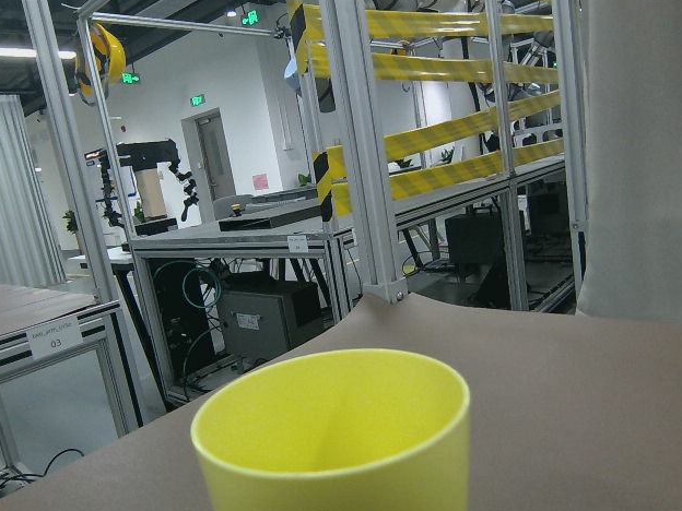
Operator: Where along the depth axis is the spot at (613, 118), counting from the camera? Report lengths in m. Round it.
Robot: roughly 0.88 meters
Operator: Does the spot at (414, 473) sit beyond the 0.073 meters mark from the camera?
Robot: yes
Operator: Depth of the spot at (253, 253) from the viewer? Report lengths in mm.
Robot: roughly 1659 millimeters
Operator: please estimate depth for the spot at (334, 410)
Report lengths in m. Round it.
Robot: roughly 0.17 meters
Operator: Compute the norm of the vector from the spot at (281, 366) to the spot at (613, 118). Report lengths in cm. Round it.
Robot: roughly 91 centimeters
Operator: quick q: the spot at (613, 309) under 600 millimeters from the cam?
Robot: no
